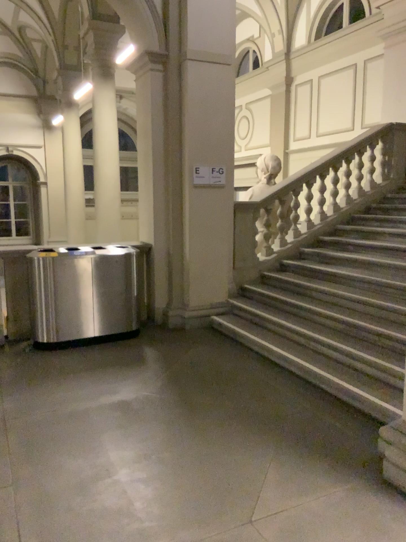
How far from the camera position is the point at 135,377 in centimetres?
396

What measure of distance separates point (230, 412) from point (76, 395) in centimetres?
123

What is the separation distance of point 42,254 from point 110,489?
2.77 metres

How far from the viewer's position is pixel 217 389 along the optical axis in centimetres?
370

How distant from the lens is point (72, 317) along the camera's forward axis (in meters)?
4.75

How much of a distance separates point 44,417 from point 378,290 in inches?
134

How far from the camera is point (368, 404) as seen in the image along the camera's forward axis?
314cm

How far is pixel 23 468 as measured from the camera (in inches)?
103

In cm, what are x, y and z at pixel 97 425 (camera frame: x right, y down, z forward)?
(-72, 110, 309)

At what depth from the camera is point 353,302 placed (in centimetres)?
464

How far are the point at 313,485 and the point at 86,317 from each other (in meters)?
3.06

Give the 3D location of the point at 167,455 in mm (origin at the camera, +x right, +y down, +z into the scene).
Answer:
(-213, 1151, 2740)

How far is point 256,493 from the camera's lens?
7.83 feet

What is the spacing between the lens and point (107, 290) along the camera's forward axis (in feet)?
16.0

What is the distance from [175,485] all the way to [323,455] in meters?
0.92

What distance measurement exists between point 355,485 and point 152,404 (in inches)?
61.3

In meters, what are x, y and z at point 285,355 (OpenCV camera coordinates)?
(0.76, 0.82, 4.11)

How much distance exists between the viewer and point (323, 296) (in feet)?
16.4
